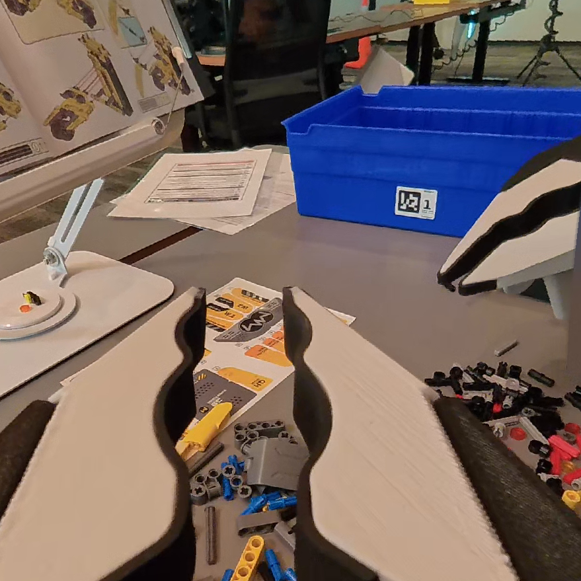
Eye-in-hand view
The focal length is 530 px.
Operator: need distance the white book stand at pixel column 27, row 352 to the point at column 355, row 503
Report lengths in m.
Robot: About 0.389 m.
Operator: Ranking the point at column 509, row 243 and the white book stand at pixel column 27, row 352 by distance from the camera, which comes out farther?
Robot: The white book stand at pixel column 27, row 352.
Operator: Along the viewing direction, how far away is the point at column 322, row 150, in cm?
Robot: About 57.2 cm.
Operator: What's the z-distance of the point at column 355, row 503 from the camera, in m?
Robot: About 0.074 m.
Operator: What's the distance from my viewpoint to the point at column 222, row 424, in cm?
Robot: About 31.8 cm.
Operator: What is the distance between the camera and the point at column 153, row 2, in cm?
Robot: About 46.1 cm.
